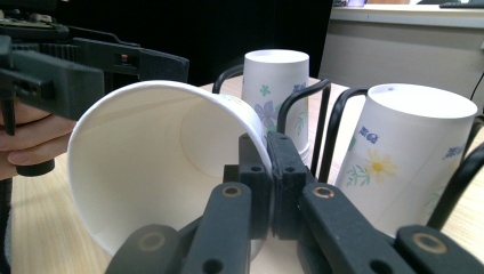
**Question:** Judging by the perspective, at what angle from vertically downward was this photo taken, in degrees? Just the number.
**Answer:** 59

